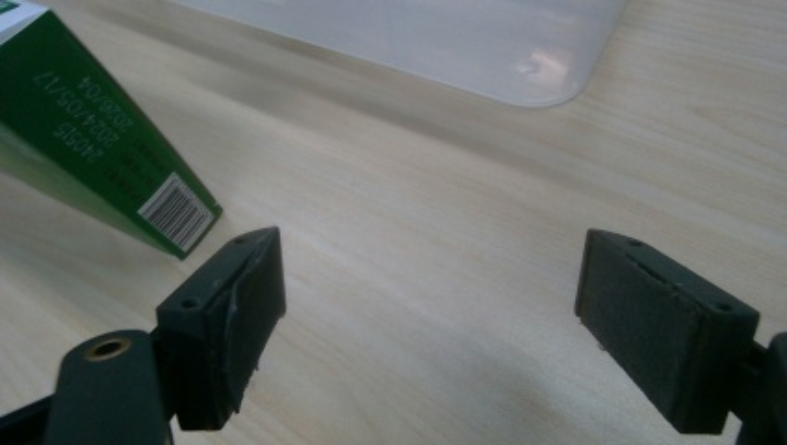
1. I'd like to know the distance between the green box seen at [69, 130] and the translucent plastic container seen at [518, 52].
About 20.8 cm apart.
